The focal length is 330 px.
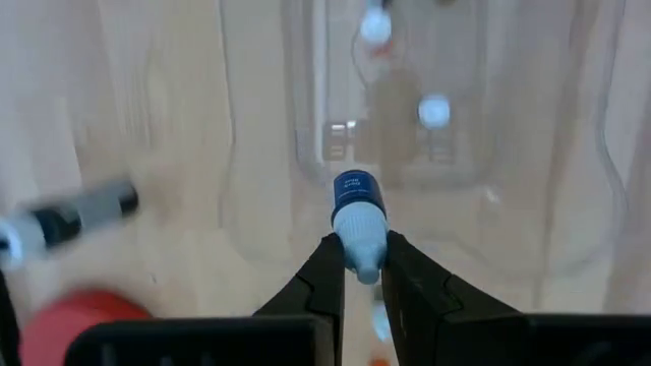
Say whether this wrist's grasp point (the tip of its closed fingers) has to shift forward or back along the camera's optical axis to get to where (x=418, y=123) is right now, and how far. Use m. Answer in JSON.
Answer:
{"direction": "forward", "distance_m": 0.115}

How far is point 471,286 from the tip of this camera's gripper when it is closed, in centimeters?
4.5

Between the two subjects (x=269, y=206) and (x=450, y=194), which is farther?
(x=269, y=206)

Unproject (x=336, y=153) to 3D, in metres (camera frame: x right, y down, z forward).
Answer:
(0.006, -0.024, 0.240)

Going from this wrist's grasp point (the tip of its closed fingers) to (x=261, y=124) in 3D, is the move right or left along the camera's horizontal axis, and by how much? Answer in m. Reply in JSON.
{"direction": "left", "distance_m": 0.059}

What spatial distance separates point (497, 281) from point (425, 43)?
7.00 inches

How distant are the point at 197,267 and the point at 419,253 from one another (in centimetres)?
25.6

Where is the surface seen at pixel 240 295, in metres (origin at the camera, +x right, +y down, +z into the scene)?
(-0.078, 0.097, 0.291)

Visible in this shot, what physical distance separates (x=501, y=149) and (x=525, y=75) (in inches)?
1.90

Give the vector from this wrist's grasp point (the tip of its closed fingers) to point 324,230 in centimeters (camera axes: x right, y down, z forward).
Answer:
(-1.3, 1.5, 14.7)

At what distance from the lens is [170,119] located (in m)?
0.257

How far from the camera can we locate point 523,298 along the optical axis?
0.243 m

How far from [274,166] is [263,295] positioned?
0.115 m

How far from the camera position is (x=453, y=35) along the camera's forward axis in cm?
20.8

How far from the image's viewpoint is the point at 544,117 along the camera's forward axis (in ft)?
0.691

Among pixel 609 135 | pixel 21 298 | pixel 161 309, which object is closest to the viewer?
pixel 609 135

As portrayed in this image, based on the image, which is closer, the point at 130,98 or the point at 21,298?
the point at 130,98

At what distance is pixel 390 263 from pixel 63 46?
1.021ft

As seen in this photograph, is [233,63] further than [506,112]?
Yes

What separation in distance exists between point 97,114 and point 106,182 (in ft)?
0.191

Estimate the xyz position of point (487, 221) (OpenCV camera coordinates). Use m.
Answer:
(0.114, 0.025, 0.234)

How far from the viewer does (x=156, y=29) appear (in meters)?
0.240

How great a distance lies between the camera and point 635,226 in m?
0.218

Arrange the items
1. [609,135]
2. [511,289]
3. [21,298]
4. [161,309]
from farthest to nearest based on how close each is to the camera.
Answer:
[21,298], [161,309], [511,289], [609,135]

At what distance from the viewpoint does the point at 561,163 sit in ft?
0.708

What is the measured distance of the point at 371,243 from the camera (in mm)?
96

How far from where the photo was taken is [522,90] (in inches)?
8.22
